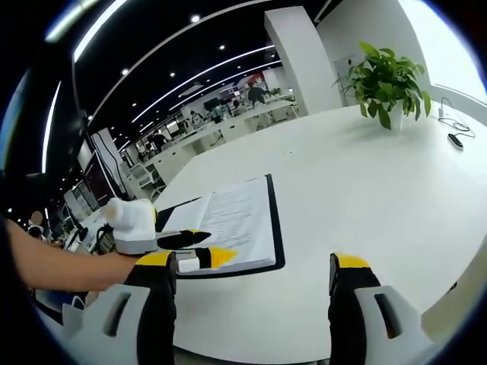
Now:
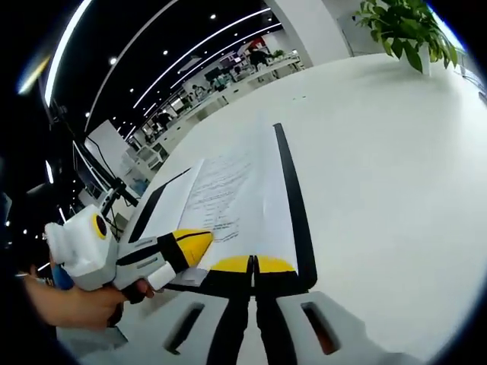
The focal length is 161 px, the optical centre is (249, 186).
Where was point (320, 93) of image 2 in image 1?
[303, 151]
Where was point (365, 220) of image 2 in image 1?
[312, 236]
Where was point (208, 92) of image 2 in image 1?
[204, 120]
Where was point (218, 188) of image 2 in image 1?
[227, 215]
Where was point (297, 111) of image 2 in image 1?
[284, 165]
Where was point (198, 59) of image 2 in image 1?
[200, 86]
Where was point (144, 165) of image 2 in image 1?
[135, 182]
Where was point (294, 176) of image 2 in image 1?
[276, 212]
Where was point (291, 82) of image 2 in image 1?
[284, 132]
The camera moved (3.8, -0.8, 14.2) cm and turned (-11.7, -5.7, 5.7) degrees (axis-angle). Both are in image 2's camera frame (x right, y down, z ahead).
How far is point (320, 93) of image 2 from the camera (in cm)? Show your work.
Match in image 1: (303, 151)
Lens distortion: too large to triangulate
Depth: about 35.3 cm
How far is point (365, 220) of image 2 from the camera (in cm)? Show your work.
Match in image 1: (312, 236)
Lens distortion: too large to triangulate
Depth: about 11.5 cm
